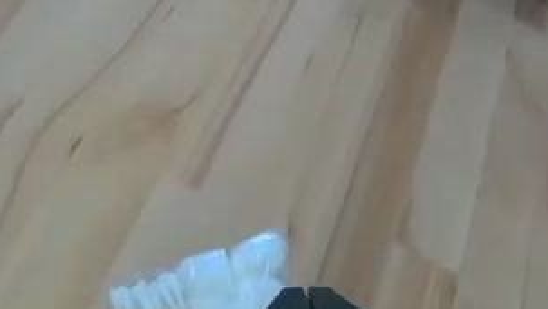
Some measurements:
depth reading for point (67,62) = 32.2 cm
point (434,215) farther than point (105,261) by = 7.9 cm
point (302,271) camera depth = 30.8 cm
